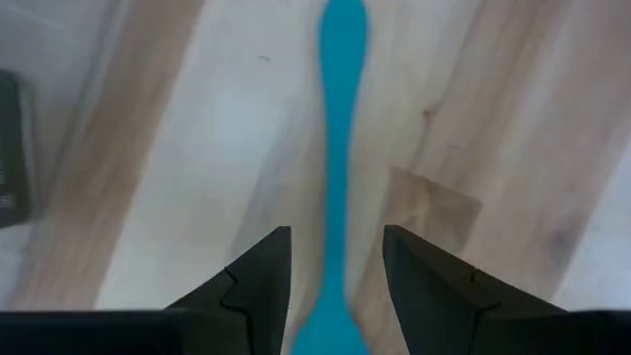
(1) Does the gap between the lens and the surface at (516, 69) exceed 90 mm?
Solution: yes
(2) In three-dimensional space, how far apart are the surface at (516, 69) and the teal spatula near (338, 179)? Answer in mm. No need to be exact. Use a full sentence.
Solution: The estimated distance from the teal spatula near (338, 179) to the surface at (516, 69) is 81 mm.
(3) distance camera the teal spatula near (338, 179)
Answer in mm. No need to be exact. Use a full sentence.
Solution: The distance between the camera and the teal spatula near (338, 179) comes out to 135 mm.
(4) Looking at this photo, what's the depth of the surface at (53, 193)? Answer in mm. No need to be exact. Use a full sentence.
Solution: The range from the camera to the surface at (53, 193) is 133 mm.
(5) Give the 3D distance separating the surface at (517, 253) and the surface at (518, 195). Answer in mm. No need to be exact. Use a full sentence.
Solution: Taking depth into account, the surface at (517, 253) and the surface at (518, 195) are 24 mm apart.
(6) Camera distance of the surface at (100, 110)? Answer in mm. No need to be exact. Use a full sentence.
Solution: The distance between the lens and the surface at (100, 110) is 131 mm.
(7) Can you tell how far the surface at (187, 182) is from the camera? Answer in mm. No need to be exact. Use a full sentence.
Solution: In this image, the depth of the surface at (187, 182) is roughly 134 mm.
